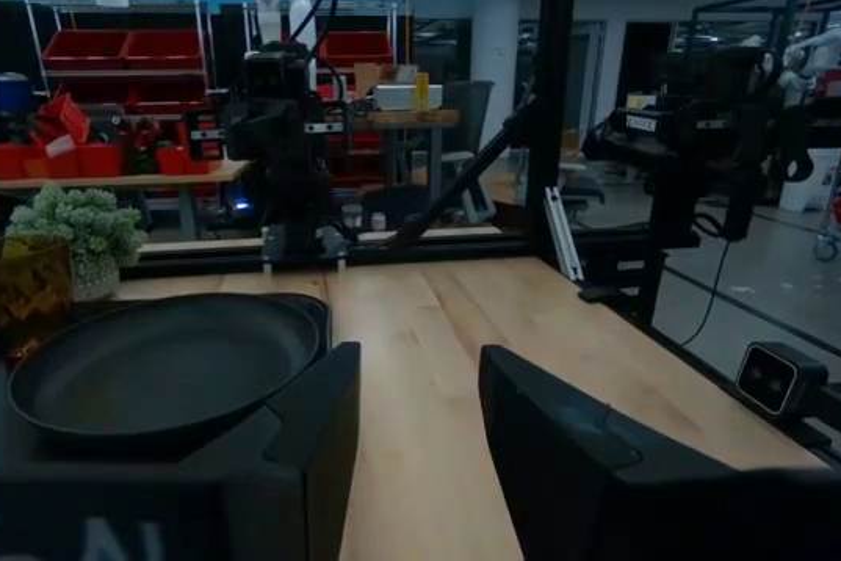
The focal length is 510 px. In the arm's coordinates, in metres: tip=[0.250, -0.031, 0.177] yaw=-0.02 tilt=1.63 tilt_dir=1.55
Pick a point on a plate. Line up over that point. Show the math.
Plate: at (168, 365)
Where the gripper would land: below the picture
Gap right in the picture ≈ -0.214 m
Gap up in the picture ≈ 0.328 m
Picture right, in the arm's axes = (cos(yaw), sin(yaw)) = (cos(-0.02), sin(-0.02)) = (1.000, -0.020)
Picture up, in the arm's axes = (-sin(yaw), cos(yaw)) = (0.020, 1.000)
Move = gap right * picture right + gap up * picture up = -0.214 * (1.000, -0.020) + 0.328 * (0.020, 1.000) = (-0.207, 0.332) m
Goal = tip + move = (0.250, -0.031) + (-0.207, 0.332) = (0.043, 0.301) m
Length of the move = sqrt((-0.207)^2 + 0.332^2) = 0.391 m
Lined up before moving (within 0.02 m)? 0.391 >= 0.02, so no
